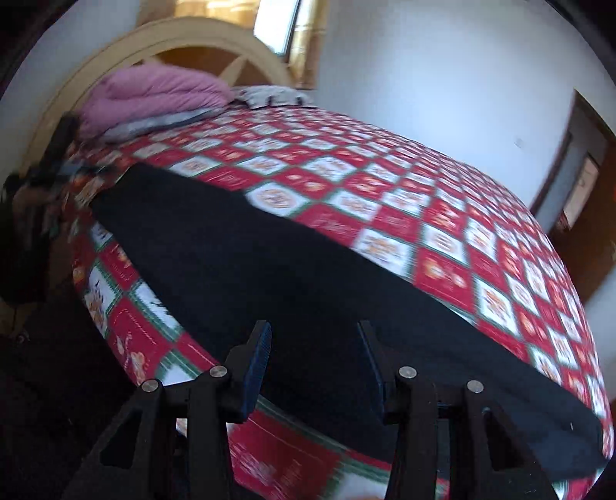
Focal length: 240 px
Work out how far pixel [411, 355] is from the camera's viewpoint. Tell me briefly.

18.4 cm from the camera.

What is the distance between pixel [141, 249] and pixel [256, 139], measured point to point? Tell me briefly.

I'd say 47.1 cm.

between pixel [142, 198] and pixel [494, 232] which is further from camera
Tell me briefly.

Pixel [494, 232] is the farther one.

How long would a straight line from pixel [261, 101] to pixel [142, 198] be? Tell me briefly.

roughly 97.7 cm

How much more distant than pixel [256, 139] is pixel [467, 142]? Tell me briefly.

I'd say 109.7 cm.

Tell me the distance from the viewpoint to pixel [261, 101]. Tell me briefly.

Roughly 94.8 cm from the viewpoint.

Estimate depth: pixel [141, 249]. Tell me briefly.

Roughly 22.6 cm.

